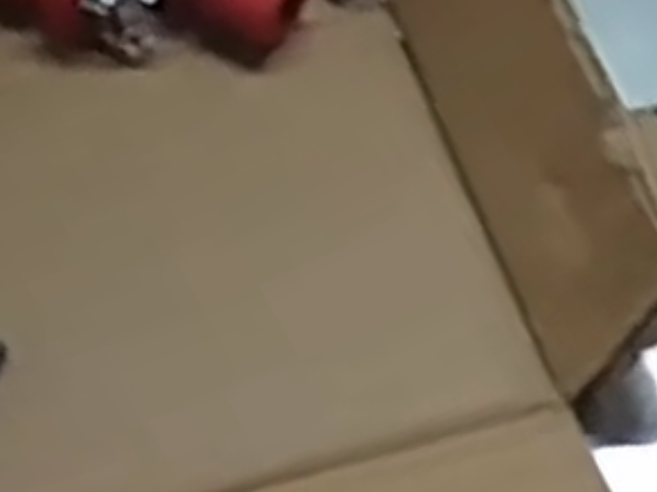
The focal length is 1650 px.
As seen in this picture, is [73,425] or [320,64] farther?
[320,64]

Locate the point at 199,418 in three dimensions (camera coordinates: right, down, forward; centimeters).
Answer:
(-1.8, 2.4, 23.2)

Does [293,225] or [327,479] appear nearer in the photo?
[327,479]

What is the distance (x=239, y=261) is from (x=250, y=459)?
0.106 feet

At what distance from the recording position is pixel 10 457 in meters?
0.228

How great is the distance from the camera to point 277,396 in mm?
235

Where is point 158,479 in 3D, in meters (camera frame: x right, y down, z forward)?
(-0.024, 0.032, 0.227)

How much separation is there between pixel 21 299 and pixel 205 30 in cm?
5.7

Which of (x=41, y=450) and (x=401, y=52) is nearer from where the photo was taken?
(x=41, y=450)

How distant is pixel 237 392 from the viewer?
0.235 metres

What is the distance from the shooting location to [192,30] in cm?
26.8

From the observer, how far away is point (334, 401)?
236 mm

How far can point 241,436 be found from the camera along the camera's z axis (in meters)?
0.231

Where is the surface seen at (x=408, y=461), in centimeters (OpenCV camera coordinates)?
(1.1, 3.0, 23.0)

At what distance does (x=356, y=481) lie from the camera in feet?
0.747

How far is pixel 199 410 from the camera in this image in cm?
23.3

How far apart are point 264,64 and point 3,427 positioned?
0.247 ft

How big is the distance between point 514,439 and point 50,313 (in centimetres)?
6.9

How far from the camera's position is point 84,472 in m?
0.227

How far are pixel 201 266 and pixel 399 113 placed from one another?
43 millimetres

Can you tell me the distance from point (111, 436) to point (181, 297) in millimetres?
24
